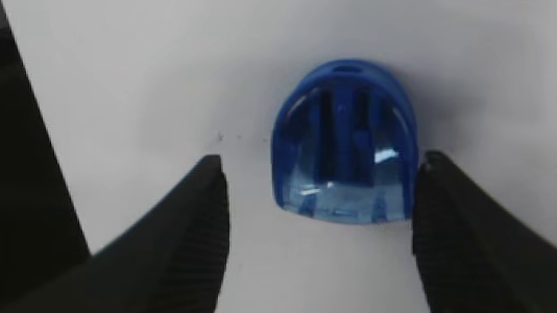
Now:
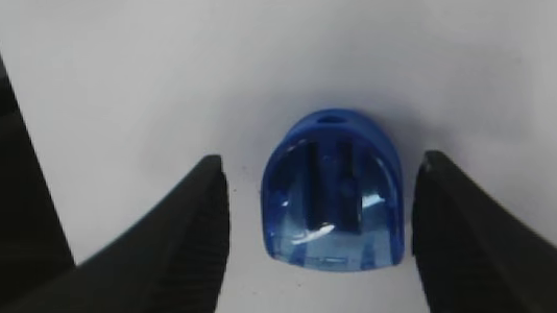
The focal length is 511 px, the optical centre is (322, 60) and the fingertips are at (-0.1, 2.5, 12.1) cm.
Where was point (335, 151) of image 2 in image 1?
[350, 100]
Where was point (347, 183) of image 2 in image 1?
[361, 134]
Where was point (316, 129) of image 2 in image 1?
[331, 78]
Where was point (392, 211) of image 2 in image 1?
[407, 165]
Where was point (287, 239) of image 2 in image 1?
[296, 189]
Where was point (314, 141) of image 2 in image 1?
[328, 90]
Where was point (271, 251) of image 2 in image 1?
[280, 202]
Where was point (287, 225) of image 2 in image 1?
[297, 176]
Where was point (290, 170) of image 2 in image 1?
[302, 121]
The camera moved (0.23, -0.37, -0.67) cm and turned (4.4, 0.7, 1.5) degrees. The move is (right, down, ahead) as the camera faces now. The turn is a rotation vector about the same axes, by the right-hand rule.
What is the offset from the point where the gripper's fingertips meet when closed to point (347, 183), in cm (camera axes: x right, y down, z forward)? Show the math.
Same point in image 1: (361, 134)
Lens distortion: small
Corrected for the turn = (361, 134) rotated by (-4.4, -0.7, -1.5) degrees = (358, 174)
Shift in x = 358 - 347 = 11 px
Pixels from centre = 358 - 322 = 36 px
Depth = (focal length · move right - pixels from centre · move ahead) / shift = (511 · 0.23 - 36 · (-0.67)) / 11 = (117.53 - (-24.12)) / 11 = 141.65 / 11 = 12.9 cm
Right of the camera = (x - centre x) · depth / focal length = (347 - 322) · 12.9 / 511 = 0.6 cm
Down from the camera = (y - centre y) · depth / focal length = (183 - 60) · 12.9 / 511 = 3.1 cm
Offset = (right, down, depth) - fingertips = (0.6, 3.1, 12.9) - (-0.1, 2.5, 12.1) = (0.7, 0.6, 0.8) cm
Is that point where the fingertips would close? yes
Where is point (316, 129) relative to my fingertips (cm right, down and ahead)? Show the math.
Same point in image 1: (331, 78)
Lens distortion: small
Corrected for the turn = (331, 78) rotated by (-4.4, -0.7, -1.5) degrees = (326, 117)
Shift in y = 117 - 129 = -12 px
Pixels from centre = 117 - 60 = 57 px
Depth = (focal length · move down - pixels from centre · move ahead) / shift = (511 · (-0.37) - 57 · (-0.67)) / (-12) = (-189.07 - (-38.19)) / (-12) = -150.88 / (-12) = 12.6 cm
Right of the camera = (x - centre x) · depth / focal length = (316 - 322) · 12.6 / 511 = -0.1 cm
Down from the camera = (y - centre y) · depth / focal length = (129 - 60) · 12.6 / 511 = 1.7 cm
Offset = (right, down, depth) - fingertips = (-0.1, 1.7, 12.6) - (-0.1, 2.5, 12.1) = (0.0, -0.8, 0.5) cm
Is that point where the fingertips would close? maybe
